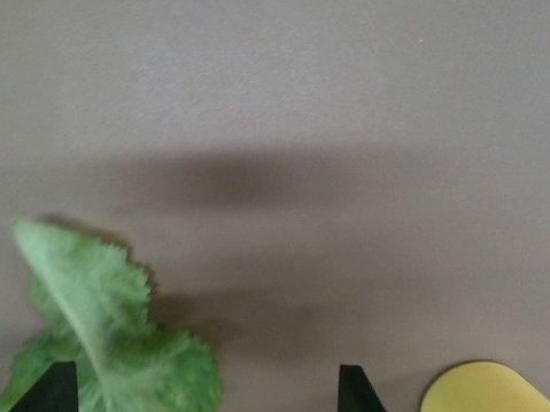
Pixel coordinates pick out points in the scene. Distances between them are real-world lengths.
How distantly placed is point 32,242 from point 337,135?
0.501ft

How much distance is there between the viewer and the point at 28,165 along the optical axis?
215 millimetres

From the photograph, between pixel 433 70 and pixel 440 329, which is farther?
pixel 440 329

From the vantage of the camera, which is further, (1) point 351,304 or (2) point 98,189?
(1) point 351,304

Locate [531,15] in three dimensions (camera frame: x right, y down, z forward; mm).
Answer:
(124, -93, 227)

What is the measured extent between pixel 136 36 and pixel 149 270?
118mm

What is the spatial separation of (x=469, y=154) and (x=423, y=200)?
1.28 inches

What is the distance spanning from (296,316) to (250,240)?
0.049 meters

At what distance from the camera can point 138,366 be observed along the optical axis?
8.45 inches

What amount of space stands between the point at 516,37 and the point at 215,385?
23.7 cm

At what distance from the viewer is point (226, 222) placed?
0.229 metres

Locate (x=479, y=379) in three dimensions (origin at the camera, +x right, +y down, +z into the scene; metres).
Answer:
(0.108, 0.092, 0.240)

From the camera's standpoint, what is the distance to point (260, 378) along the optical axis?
9.70 inches

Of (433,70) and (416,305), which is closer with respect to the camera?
(433,70)

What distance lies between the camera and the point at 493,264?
9.74 inches

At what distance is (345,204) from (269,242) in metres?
0.044

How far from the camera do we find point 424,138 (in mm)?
232

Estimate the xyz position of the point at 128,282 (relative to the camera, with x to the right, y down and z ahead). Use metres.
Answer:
(-0.073, 0.038, 0.215)

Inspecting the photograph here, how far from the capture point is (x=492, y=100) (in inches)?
9.12

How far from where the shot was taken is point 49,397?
0.406ft

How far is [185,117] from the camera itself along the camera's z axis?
21.9 centimetres
